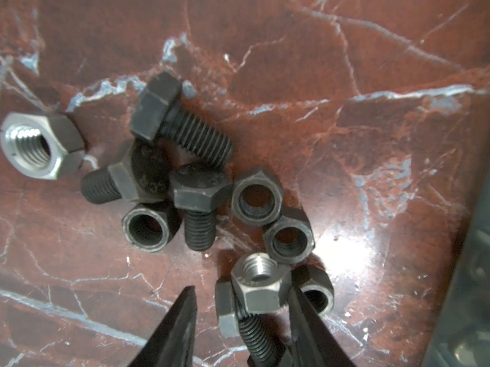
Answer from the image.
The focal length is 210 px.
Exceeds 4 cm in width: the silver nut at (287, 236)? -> no
